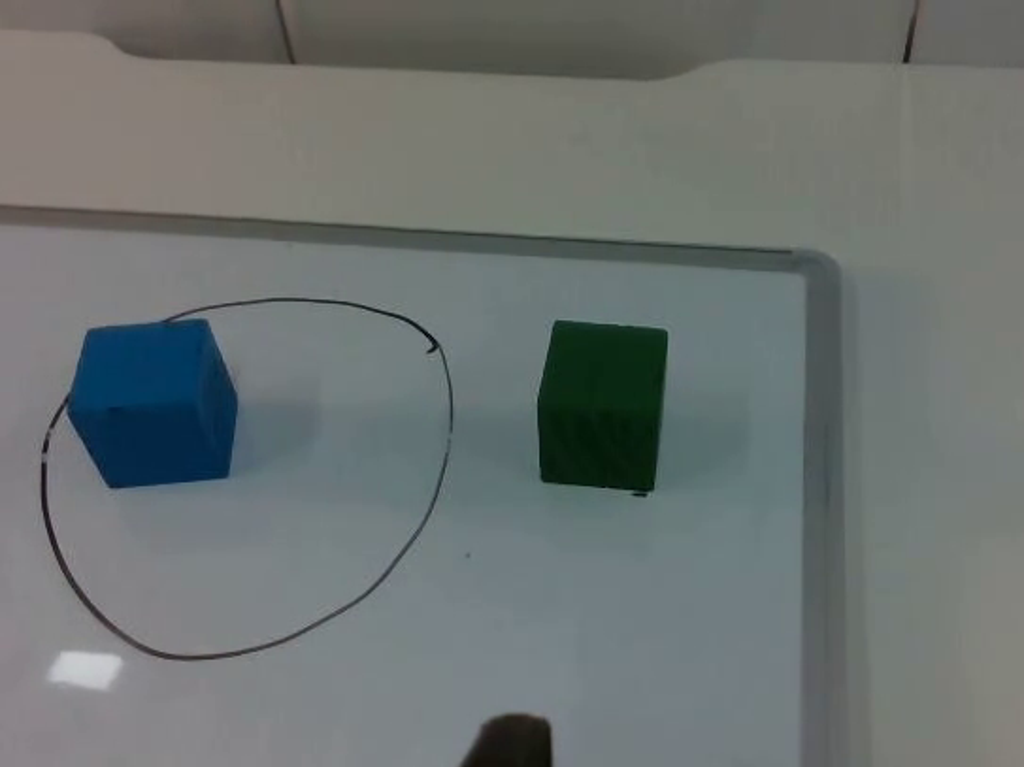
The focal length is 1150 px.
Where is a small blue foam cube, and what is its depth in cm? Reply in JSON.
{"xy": [153, 404], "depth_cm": 45.5}
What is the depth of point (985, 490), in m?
0.489
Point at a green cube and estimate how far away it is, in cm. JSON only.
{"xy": [606, 372], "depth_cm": 46.0}
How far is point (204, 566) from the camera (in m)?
0.464
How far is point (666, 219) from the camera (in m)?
0.616
